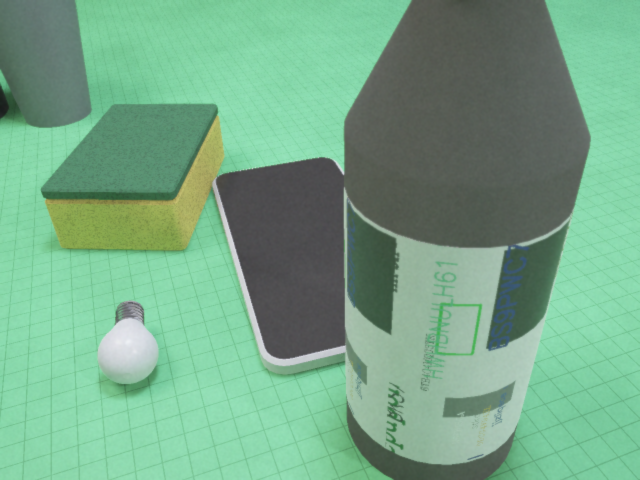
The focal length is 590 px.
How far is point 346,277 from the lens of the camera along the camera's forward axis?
0.175 m

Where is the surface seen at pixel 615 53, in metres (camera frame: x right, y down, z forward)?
(0.258, -0.163, 0.519)

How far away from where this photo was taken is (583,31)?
571 millimetres

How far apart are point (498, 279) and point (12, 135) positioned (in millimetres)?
395

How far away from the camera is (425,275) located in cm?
14.4

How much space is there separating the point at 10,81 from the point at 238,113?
0.158 m

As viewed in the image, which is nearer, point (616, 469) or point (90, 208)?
point (616, 469)

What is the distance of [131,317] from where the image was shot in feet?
0.798

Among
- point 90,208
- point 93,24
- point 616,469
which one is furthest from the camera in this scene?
point 93,24

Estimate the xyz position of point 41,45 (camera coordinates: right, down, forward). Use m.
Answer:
(-0.185, -0.129, 0.395)

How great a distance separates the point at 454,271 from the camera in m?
0.141

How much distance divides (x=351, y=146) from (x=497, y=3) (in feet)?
0.147

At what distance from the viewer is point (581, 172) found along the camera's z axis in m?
0.140

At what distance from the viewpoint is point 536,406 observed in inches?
8.70

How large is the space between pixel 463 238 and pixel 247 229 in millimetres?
185

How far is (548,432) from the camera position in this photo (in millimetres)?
212

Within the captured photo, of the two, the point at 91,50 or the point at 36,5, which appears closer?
the point at 36,5
